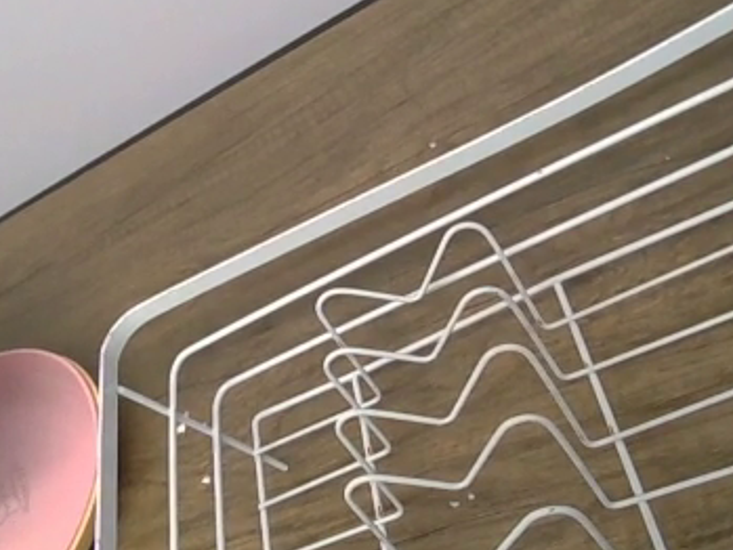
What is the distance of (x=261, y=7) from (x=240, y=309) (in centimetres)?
26.9

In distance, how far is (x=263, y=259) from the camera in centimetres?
36.0

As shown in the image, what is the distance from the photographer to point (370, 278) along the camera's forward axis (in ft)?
1.546

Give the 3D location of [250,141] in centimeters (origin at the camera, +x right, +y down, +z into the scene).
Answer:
(-8.4, -9.6, 59.9)

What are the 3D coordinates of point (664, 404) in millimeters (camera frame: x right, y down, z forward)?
(127, 56, 351)

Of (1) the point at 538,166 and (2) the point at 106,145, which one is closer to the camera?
(1) the point at 538,166

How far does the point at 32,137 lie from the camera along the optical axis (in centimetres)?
70.4

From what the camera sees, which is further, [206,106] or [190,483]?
[206,106]

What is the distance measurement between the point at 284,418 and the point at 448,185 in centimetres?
16.3

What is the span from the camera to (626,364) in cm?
36.9

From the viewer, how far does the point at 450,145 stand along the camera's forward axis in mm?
497

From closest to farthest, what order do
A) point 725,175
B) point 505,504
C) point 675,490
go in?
point 675,490, point 505,504, point 725,175

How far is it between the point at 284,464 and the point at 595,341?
0.560 ft

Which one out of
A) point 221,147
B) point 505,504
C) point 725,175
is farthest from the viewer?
point 221,147

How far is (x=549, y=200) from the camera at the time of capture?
1.444 feet

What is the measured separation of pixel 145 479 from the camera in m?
0.469

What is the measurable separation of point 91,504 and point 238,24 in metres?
0.392

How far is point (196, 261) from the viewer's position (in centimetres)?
55.6

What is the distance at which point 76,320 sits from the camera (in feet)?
1.926

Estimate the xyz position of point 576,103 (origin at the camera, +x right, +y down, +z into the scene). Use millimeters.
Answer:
(81, -66, 326)

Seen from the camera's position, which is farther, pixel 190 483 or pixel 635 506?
pixel 190 483

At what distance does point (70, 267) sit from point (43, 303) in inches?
1.35

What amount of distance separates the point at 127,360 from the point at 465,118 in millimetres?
267
